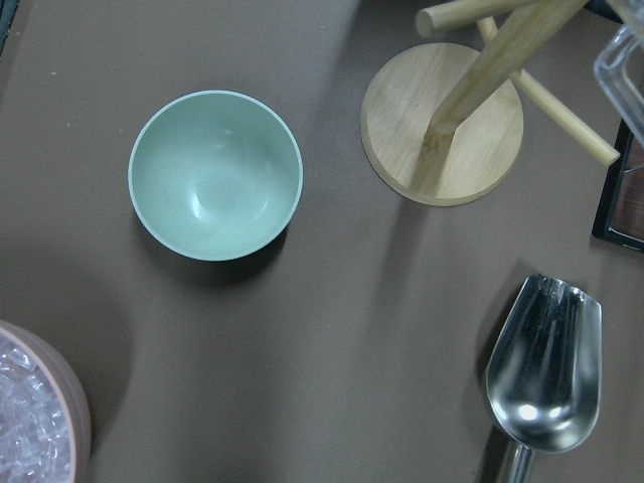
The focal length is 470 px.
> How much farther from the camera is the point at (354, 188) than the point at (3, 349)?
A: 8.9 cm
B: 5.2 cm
A
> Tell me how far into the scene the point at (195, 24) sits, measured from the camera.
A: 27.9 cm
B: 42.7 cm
B
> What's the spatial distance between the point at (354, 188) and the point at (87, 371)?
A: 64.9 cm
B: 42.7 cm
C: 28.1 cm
C
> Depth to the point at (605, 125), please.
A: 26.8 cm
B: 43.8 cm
B
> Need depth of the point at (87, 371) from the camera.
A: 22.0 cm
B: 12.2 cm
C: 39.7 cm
C
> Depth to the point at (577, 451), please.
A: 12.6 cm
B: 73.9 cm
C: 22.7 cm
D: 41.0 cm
D
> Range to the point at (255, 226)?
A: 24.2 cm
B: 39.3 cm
B
